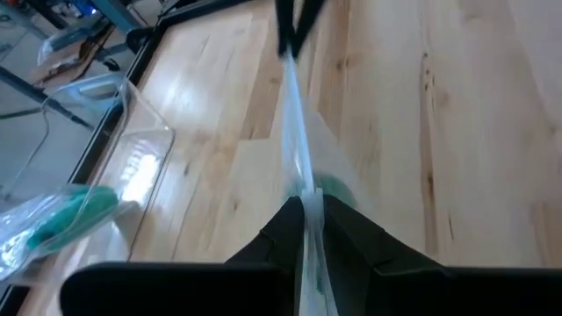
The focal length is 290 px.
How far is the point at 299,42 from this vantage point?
0.490 feet

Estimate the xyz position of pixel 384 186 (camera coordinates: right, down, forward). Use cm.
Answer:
(9.6, 2.5, 27.1)

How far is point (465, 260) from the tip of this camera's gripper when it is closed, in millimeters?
181

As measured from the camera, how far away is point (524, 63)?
0.279m

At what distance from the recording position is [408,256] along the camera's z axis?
61mm

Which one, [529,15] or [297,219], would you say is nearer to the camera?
[297,219]

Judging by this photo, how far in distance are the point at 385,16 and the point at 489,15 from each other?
0.120 meters

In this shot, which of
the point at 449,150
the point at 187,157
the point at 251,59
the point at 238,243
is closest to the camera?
the point at 449,150

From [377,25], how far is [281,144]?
21.5 cm

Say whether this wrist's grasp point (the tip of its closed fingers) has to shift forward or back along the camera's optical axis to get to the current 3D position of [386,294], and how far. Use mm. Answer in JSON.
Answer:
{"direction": "back", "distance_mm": 58}

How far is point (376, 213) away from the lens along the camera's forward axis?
0.858 feet

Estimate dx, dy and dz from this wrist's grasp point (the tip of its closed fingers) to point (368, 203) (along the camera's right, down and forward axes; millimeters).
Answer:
(71, 21, 159)

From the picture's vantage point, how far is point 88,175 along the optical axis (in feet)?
1.510

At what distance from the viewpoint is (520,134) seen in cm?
24.8

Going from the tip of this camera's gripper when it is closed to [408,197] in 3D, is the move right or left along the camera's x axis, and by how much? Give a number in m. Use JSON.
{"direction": "right", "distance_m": 0.104}

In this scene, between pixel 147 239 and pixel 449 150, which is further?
pixel 147 239

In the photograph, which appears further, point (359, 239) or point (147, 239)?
point (147, 239)

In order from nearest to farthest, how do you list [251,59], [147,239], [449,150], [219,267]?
[219,267] < [449,150] < [147,239] < [251,59]

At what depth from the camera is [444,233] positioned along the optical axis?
23.3 centimetres

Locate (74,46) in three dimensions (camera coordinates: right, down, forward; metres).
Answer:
(-1.364, -0.742, 1.841)

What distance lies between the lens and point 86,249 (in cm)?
37.8

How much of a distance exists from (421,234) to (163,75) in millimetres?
504

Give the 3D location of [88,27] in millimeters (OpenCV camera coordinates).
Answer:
(-1255, -856, 1816)

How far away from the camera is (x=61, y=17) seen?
2.062 m

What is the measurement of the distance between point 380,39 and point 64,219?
0.432m

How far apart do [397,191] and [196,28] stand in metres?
0.521

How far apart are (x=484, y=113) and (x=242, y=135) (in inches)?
10.54
